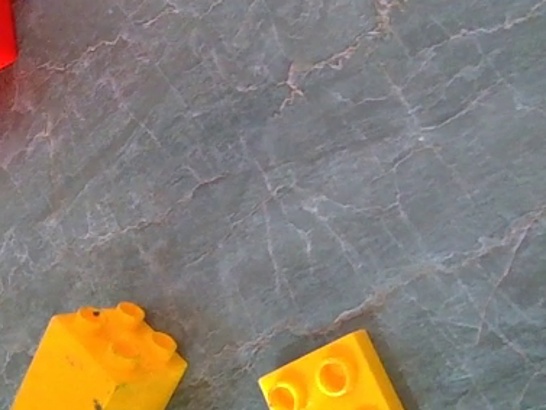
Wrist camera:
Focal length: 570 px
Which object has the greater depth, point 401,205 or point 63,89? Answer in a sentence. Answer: Between point 401,205 and point 63,89, the more distant from the lens is point 63,89.
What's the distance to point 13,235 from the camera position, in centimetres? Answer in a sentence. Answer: Point 13,235 lies at roughly 22.8 cm from the camera.
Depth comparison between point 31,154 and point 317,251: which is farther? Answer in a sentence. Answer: For point 31,154 versus point 317,251, the deeper object is point 31,154.
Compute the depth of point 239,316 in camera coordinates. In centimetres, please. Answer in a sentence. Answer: Point 239,316 has a depth from the camera of 17.0 cm.
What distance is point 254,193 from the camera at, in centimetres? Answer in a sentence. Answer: Point 254,193 sits 17.0 cm from the camera.
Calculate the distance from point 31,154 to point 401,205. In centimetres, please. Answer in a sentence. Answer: The straight-line distance between point 31,154 and point 401,205 is 15.3 cm.
